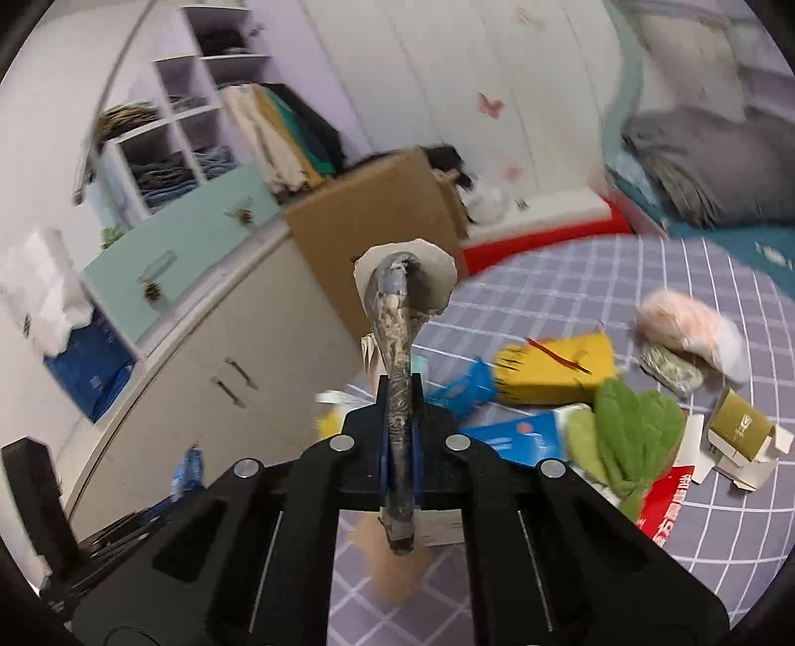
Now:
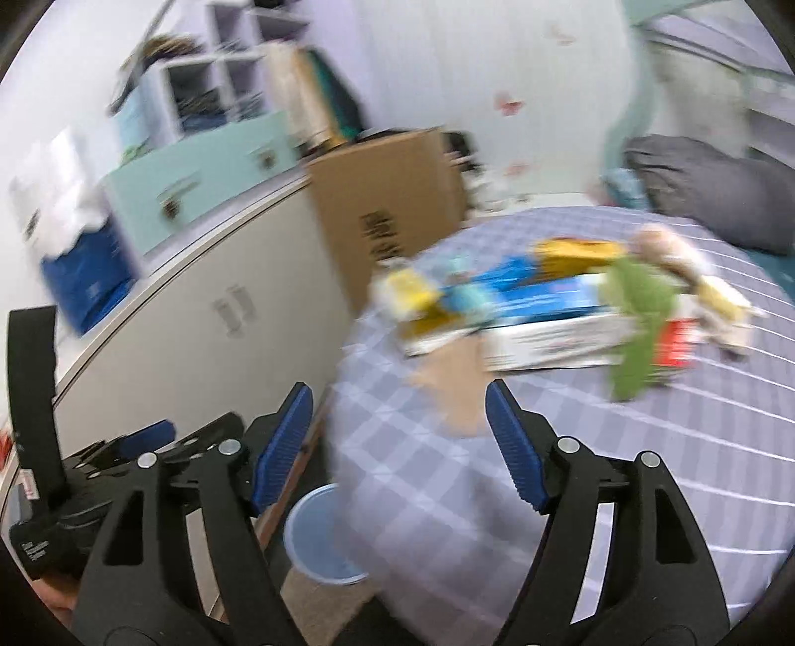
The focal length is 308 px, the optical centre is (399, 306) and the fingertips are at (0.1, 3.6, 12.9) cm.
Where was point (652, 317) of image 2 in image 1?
[630, 486]
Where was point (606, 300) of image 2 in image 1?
[575, 454]
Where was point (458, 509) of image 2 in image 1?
out of view
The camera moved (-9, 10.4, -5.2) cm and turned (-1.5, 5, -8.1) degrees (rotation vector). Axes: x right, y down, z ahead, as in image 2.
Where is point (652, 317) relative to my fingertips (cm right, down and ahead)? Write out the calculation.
Match in image 1: (630, 486)
Lens distortion: too large to triangulate
Depth ~ 16.7 cm
Right of the camera ~ 18.4 cm
Down from the camera ~ 0.8 cm
From the fingertips = (right, down, depth) - fingertips = (18.4, 0.8, 16.7) - (0.1, 3.6, 12.9) = (18.3, -2.8, 3.8) cm
Would closing now pinch that exact spot? no
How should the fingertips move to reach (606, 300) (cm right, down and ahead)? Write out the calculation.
Match in image 1: (575, 454)
Lens distortion: too large to triangulate
Depth ~ 20.7 cm
Right of the camera ~ 16.7 cm
Down from the camera ~ -0.5 cm
From the fingertips = (right, down, depth) - fingertips = (16.7, -0.5, 20.7) - (0.1, 3.6, 12.9) = (16.6, -4.1, 7.8) cm
Would closing now pinch that exact spot? no
